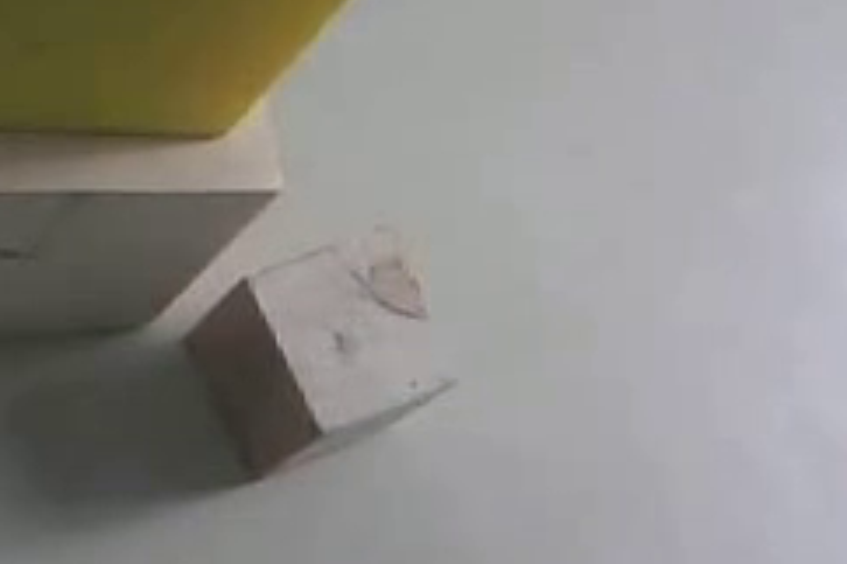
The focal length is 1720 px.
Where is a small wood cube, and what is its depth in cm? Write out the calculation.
Location: (313, 359)
Edges: (213, 396), (425, 305)
Apparent size = √((425 − 213)² + (396 − 305)²) = 231 px
True size ≈ 5.4 cm
Depth = focal length × true size / apparent size = 1720 × 5.4 / 231 = 40.2 cm
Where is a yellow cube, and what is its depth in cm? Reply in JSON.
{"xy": [54, 8], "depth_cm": 27.4}
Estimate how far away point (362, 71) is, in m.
0.457
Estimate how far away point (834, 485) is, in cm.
48.4
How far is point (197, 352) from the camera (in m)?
0.400
